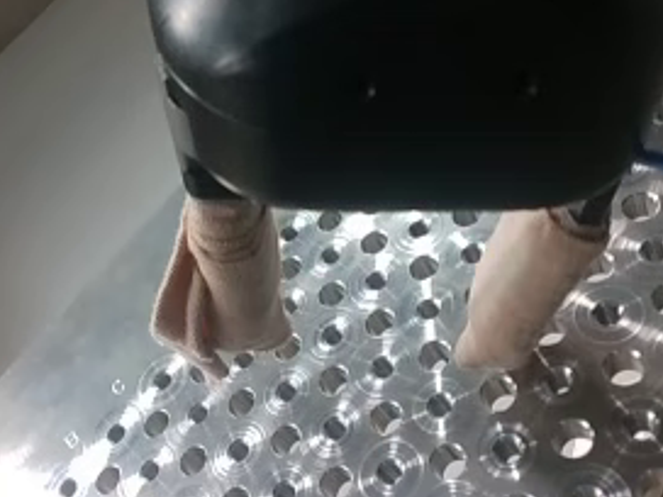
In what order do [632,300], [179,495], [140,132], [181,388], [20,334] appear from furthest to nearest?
[140,132], [20,334], [181,388], [179,495], [632,300]

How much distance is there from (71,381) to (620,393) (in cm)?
16.8

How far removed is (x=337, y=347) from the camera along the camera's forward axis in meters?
0.203

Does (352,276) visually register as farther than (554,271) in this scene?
Yes

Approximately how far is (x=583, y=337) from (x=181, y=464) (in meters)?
0.112

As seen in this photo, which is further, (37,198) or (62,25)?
(62,25)

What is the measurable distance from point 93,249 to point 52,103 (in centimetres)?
60.3

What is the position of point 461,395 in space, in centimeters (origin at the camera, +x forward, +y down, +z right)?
(17.8, 3.6, 3.2)

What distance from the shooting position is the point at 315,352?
205mm

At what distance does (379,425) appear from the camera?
0.183m

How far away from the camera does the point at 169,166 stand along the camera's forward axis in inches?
59.22

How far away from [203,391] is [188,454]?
19 mm

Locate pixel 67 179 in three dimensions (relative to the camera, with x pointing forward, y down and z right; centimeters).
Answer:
(164.4, -15.2, -58.1)

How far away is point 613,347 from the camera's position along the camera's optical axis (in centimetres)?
16.9

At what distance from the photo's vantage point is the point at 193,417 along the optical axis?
0.210 meters

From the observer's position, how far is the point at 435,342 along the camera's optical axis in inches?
7.49

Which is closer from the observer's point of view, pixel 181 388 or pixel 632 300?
pixel 632 300

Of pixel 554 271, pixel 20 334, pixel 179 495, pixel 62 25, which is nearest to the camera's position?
pixel 554 271

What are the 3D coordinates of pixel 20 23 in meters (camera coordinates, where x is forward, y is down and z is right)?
(2.232, -0.663, -0.916)

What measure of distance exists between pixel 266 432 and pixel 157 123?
4.914ft

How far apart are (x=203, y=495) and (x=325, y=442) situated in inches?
1.44

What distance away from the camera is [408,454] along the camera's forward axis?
17.5cm

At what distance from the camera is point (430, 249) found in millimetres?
208
